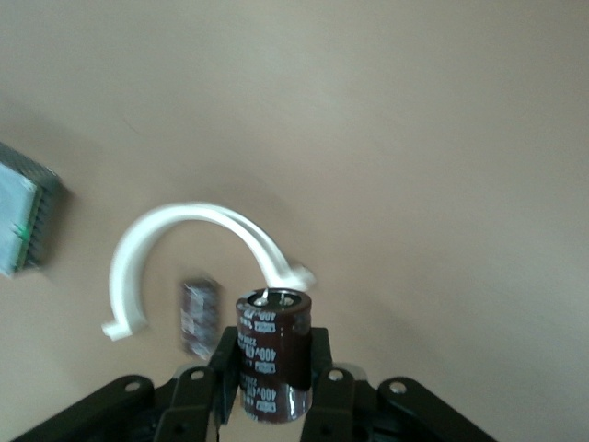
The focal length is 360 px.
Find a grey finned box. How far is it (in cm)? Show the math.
Location: (26, 221)
Endpoints: (30, 158), (30, 268)
Size in the image = 268 - 158 = 110 px
True size: about 10.8 cm
Depth = focal length * true size / size in the image = 360 * 10.8 / 110 = 35.3 cm
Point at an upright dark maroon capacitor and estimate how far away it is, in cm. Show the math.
Location: (272, 354)
Endpoints: (273, 288), (273, 423)
Size in the image = 423 - 288 = 135 px
True size: about 5.1 cm
Depth = focal length * true size / size in the image = 360 * 5.1 / 135 = 13.6 cm
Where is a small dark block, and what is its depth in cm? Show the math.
Location: (198, 318)
Endpoints: (180, 318), (220, 318)
Size in the image = 220 - 180 = 40 px
True size: about 3.4 cm
Depth = focal length * true size / size in the image = 360 * 3.4 / 40 = 30.6 cm
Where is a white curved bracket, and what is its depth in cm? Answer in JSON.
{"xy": [129, 263], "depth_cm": 32.5}
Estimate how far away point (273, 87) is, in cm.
28.6
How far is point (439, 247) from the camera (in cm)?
27.2
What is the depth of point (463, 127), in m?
0.257
